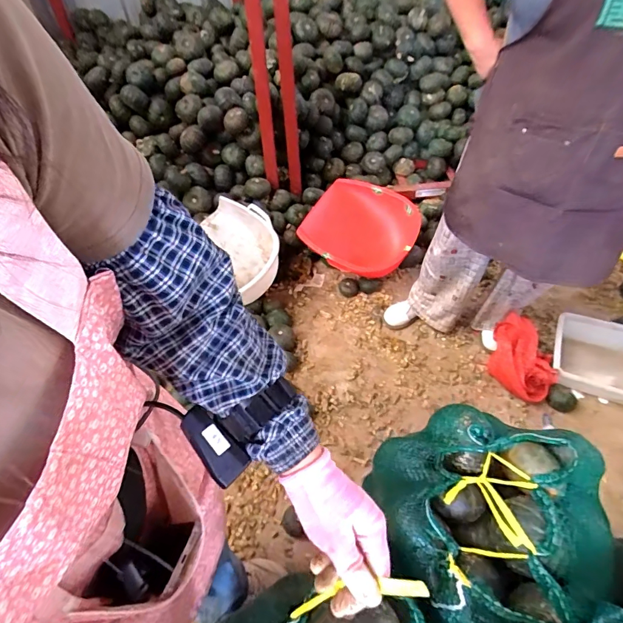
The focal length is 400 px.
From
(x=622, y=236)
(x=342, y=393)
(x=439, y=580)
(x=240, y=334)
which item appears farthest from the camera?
(x=342, y=393)

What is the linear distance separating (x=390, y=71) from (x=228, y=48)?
66.1cm

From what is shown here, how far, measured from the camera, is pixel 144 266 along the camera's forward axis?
26.0 centimetres

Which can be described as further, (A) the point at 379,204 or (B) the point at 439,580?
(A) the point at 379,204

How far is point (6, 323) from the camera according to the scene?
183 mm

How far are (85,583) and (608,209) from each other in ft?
3.25

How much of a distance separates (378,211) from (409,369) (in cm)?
60.8

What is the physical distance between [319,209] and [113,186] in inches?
54.90

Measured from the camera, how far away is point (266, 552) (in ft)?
3.39

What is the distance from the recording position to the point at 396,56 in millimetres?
1611

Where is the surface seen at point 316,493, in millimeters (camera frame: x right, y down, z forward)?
(4, 149, 329)

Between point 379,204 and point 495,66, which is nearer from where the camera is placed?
point 495,66

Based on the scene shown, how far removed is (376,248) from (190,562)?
1.21 m

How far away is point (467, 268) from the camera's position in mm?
1188

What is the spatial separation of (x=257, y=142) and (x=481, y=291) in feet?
3.36

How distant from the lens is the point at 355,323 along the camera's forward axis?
1494 millimetres

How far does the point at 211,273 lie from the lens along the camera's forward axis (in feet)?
1.07

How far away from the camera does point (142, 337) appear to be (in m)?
0.30

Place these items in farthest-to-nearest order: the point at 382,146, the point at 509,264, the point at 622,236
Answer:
1. the point at 382,146
2. the point at 509,264
3. the point at 622,236

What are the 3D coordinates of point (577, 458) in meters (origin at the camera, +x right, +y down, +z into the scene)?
(0.350, 0.194, 0.531)

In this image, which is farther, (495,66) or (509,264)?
(509,264)

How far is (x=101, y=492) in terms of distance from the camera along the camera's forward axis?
23.7cm

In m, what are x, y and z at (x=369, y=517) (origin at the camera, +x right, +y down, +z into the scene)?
(0.048, 0.172, 0.337)
